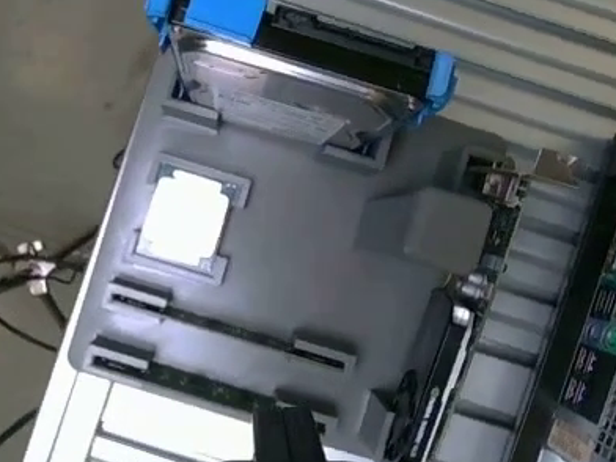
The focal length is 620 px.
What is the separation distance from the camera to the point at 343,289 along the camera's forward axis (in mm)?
376

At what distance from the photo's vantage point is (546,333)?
0.396 meters

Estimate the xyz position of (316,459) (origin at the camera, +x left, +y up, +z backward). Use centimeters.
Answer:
(-0.1, -4.6, -12.7)

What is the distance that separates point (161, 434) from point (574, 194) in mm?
291

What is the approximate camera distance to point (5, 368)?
3.800ft

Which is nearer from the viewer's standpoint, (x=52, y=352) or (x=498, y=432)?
(x=498, y=432)

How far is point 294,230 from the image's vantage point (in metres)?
0.372

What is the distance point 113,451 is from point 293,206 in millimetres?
183

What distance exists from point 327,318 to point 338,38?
0.193 m

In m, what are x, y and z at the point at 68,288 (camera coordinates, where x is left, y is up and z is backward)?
(0.441, -0.107, -1.103)

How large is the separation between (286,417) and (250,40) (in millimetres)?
131

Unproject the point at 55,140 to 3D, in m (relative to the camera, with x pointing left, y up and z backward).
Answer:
(0.497, 0.177, -1.163)

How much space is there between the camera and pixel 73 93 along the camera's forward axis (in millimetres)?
1169

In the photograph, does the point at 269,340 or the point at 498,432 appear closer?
the point at 269,340

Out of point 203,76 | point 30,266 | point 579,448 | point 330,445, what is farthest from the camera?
point 30,266

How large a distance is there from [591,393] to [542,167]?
0.164 meters

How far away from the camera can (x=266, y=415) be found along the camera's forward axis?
14.8 centimetres

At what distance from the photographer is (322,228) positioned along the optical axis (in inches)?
14.75

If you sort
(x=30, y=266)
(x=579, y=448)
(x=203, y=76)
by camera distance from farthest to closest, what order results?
1. (x=30, y=266)
2. (x=579, y=448)
3. (x=203, y=76)

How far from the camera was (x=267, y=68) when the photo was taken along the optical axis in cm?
22.5

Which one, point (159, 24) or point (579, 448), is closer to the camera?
point (159, 24)

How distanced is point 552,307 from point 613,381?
6.2 centimetres

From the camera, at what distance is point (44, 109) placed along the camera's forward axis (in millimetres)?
1162
